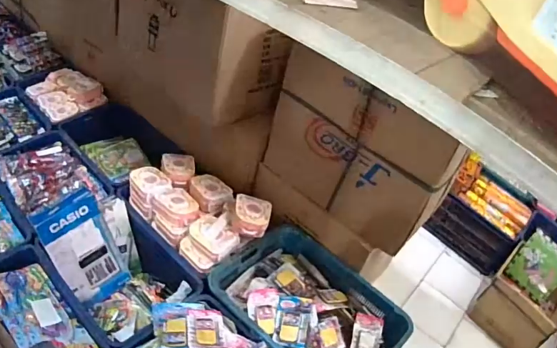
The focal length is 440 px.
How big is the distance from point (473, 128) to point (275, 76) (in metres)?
1.421

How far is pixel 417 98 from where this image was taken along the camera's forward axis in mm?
432

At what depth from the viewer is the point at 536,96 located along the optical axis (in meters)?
0.538

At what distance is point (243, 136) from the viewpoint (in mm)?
1920

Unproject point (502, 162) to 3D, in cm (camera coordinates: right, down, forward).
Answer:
(21.4, -1.4, 38.1)

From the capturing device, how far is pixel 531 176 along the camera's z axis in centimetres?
37.0

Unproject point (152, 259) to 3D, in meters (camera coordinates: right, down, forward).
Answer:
(-0.547, 0.366, 1.828)

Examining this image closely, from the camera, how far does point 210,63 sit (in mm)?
1645

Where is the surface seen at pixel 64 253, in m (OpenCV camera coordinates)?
(-0.822, 0.295, 1.524)

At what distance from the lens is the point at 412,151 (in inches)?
57.08

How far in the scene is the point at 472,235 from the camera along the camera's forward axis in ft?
8.326

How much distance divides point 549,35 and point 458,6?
0.541 ft

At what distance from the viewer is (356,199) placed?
1643 mm

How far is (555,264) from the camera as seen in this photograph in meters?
2.125
